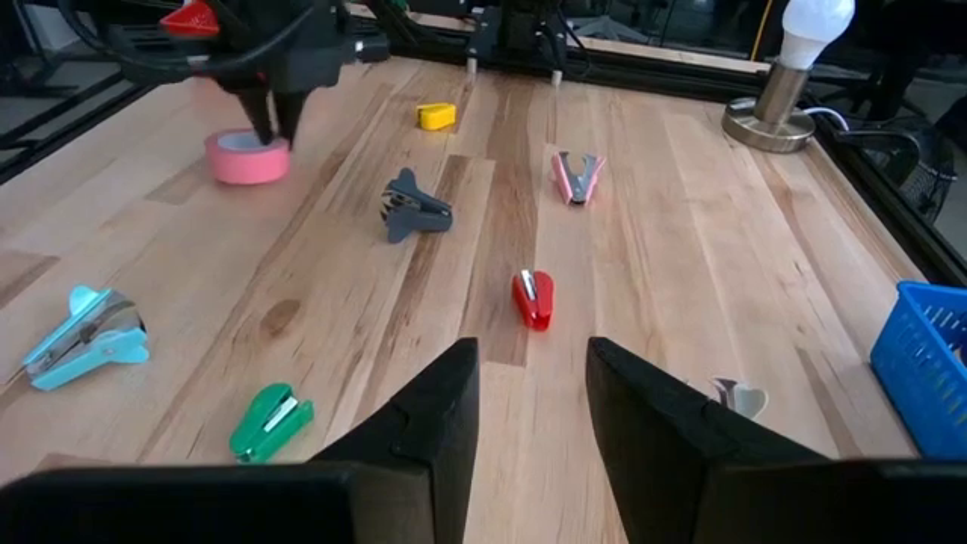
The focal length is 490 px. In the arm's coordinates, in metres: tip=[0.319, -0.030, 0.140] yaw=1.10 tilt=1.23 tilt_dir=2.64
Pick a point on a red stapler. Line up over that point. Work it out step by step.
Red stapler: at (532, 296)
Spot straight below the gripper: below the picture
Error right in the picture ≈ 0.027 m
Error up in the picture ≈ 0.158 m
Picture right, in the arm's axes = (cos(yaw), sin(yaw)) = (cos(1.10), sin(1.10)) = (0.454, 0.891)
Picture up, in the arm's axes = (-sin(yaw), cos(yaw)) = (-0.891, 0.454)
Move = error right × picture right + error up × picture up = 0.027 × (0.454, 0.891) + 0.158 × (-0.891, 0.454) = (-0.129, 0.096) m
New position = tip + move = (0.319, -0.030) + (-0.129, 0.096) = (0.190, 0.066) m
Length of the move = √((-0.129)² + 0.096²) = 0.161 m
Lined up to begin with (within 0.02 m)? 0.161 ≥ 0.02, so no
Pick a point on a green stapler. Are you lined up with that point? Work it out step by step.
Green stapler: at (269, 419)
Spot straight below the gripper: below the picture
Error right in the picture ≈ -0.105 m
Error up in the picture ≈ 0.060 m
Picture right, in the arm's axes = (cos(yaw), sin(yaw)) = (cos(1.10), sin(1.10)) = (0.454, 0.891)
Picture up, in the arm's axes = (-sin(yaw), cos(yaw)) = (-0.891, 0.454)
Move = error right × picture right + error up × picture up = -0.105 × (0.454, 0.891) + 0.060 × (-0.891, 0.454) = (-0.101, -0.066) m
New position = tip + move = (0.319, -0.030) + (-0.101, -0.066) = (0.218, -0.096) m
Length of the move = √((-0.101)² + (-0.066)²) = 0.121 m
Lined up (within 0.02 m)? 0.121 ≥ 0.02, so no
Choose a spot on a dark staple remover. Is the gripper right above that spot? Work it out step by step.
Dark staple remover: at (411, 207)
Spot straight below the gripper: below the picture
Error right in the picture ≈ -0.059 m
Error up in the picture ≈ 0.233 m
Picture right, in the arm's axes = (cos(yaw), sin(yaw)) = (cos(1.10), sin(1.10)) = (0.454, 0.891)
Picture up, in the arm's axes = (-sin(yaw), cos(yaw)) = (-0.891, 0.454)
Move = error right × picture right + error up × picture up = -0.059 × (0.454, 0.891) + 0.233 × (-0.891, 0.454) = (-0.234, 0.053) m
New position = tip + move = (0.319, -0.030) + (-0.234, 0.053) = (0.085, 0.023) m
Length of the move = √((-0.234)² + 0.053²) = 0.240 m
Lined up (within 0.02 m)? 0.240 ≥ 0.02, so no
